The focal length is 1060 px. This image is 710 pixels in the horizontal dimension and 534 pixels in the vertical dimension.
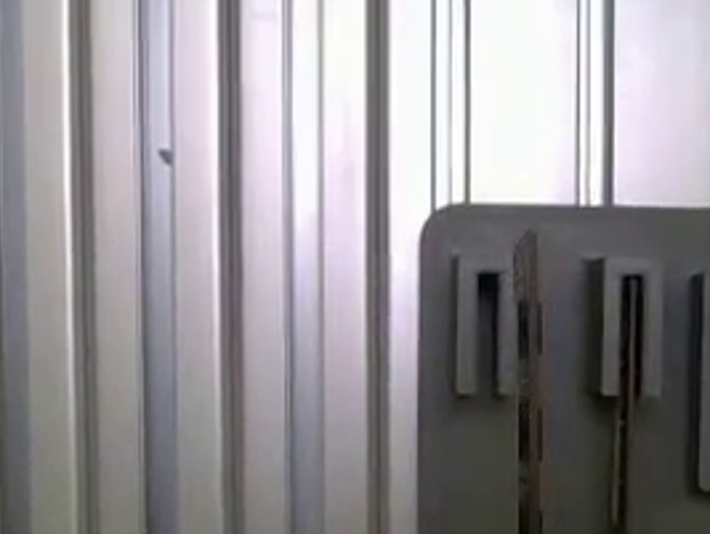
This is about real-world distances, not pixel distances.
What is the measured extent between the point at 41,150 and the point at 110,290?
0.136 ft

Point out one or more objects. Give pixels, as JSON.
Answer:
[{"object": "ram", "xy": [530, 511]}]

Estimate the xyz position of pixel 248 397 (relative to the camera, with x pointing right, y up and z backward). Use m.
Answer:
(-0.028, -0.036, -0.287)

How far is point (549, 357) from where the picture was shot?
27.4cm

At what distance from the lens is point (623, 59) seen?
0.288m

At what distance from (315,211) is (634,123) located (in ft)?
0.294

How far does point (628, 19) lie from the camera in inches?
11.35

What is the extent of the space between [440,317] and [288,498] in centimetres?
6.4

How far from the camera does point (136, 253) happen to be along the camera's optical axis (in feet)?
0.956

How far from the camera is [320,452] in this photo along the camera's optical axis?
0.937 feet

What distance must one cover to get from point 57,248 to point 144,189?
0.093ft

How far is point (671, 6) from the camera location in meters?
0.288

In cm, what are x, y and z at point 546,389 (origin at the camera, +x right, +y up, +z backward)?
(5.1, -3.2, -27.3)

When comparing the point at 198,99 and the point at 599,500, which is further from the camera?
the point at 198,99

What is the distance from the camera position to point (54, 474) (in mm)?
288

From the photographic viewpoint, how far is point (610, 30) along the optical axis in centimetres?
28.9
